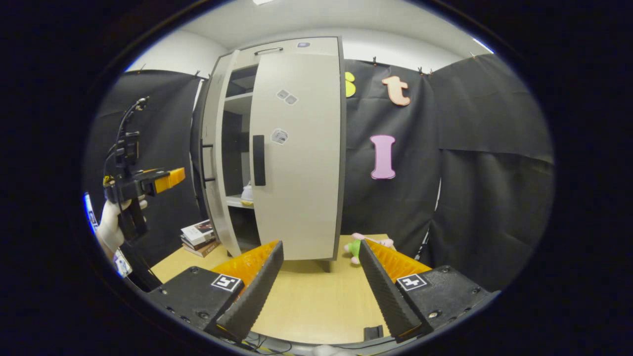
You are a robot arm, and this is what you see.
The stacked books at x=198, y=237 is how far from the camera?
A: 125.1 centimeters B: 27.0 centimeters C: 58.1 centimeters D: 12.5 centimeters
C
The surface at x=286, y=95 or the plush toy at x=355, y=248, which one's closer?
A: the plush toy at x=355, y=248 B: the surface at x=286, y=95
B
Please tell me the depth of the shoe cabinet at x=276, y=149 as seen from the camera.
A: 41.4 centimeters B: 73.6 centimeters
A
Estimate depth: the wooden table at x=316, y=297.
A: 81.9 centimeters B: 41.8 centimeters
B
